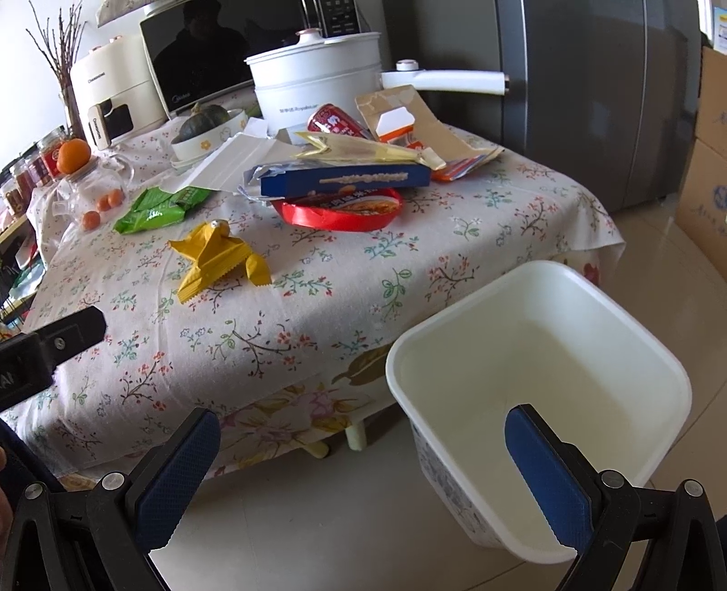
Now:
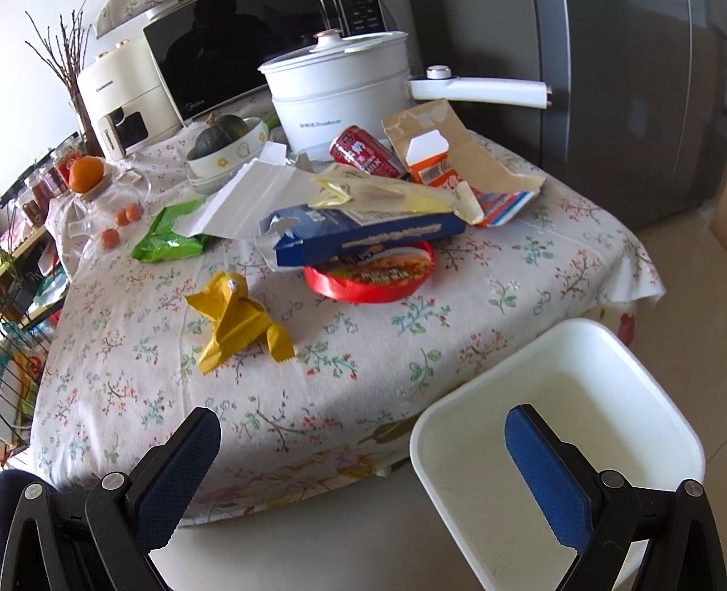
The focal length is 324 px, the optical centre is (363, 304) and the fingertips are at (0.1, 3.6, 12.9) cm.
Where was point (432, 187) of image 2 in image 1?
[399, 146]
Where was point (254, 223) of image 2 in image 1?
[238, 176]
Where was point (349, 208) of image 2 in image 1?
[326, 158]
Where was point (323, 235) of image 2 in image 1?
[303, 172]
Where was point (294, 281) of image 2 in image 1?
[272, 230]
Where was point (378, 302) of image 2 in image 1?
[351, 230]
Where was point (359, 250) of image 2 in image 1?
[334, 188]
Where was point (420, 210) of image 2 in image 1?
[389, 158]
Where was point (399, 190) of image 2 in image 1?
[370, 145]
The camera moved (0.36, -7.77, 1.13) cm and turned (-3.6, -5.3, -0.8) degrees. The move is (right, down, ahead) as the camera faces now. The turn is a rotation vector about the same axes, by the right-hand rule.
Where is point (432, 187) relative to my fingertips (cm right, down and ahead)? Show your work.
In image 1: (399, 146)
Lens distortion: too large to triangulate
Estimated depth ≈ 29.2 cm
Right of the camera ≈ 6.6 cm
Down from the camera ≈ -11.2 cm
From the fingertips = (right, down, depth) − fingertips = (6.6, -11.2, 29.2) − (0.1, 3.6, 12.9) = (6.5, -14.8, 16.3) cm
Between the fingers? no
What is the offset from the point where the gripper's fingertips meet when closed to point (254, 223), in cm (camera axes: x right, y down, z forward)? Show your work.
In image 1: (238, 176)
Lens distortion: too large to triangulate
Estimated depth ≈ 32.7 cm
Right of the camera ≈ -11.7 cm
Down from the camera ≈ -8.7 cm
From the fingertips = (right, down, depth) − fingertips = (-11.7, -8.7, 32.7) − (0.1, 3.6, 12.9) = (-11.8, -12.3, 19.8) cm
Between the fingers? no
